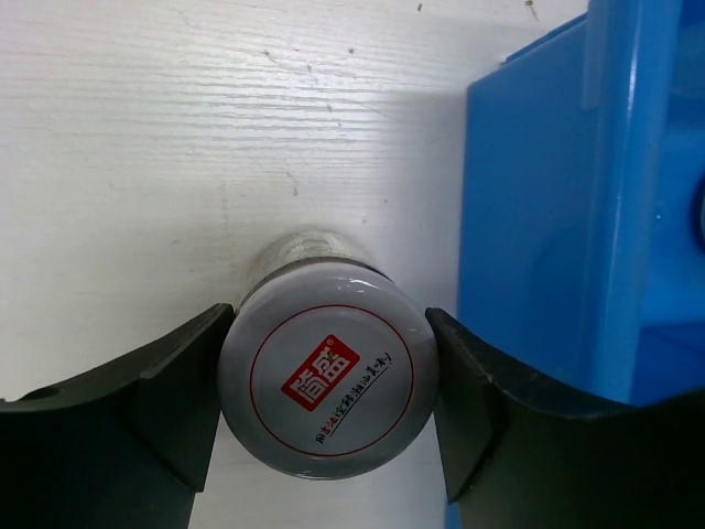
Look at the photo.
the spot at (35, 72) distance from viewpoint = 0.172 m
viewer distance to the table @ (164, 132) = 0.185 m
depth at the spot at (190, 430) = 0.106 m
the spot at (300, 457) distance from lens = 0.116 m
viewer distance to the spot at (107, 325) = 0.196 m
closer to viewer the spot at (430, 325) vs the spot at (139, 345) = the spot at (430, 325)
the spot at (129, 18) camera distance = 0.174 m
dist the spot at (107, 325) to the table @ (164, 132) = 0.090 m
